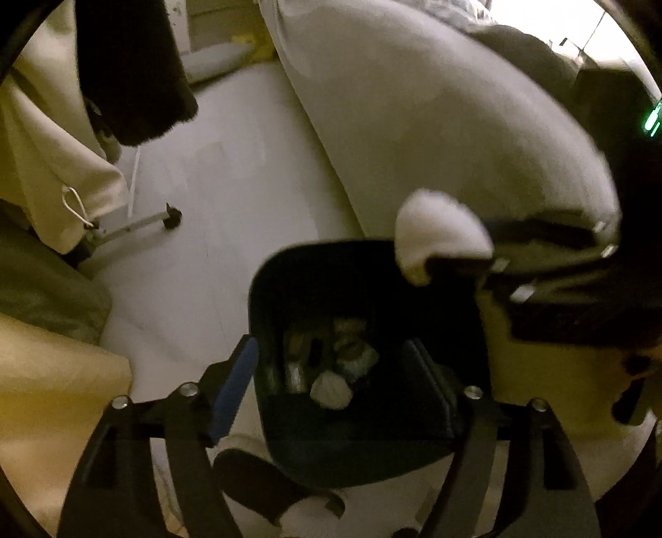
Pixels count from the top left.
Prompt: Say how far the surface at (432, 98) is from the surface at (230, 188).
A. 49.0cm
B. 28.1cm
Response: A

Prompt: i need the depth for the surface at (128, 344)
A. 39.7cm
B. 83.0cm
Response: A

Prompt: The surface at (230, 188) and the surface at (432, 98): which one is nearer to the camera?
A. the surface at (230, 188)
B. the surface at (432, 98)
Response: B

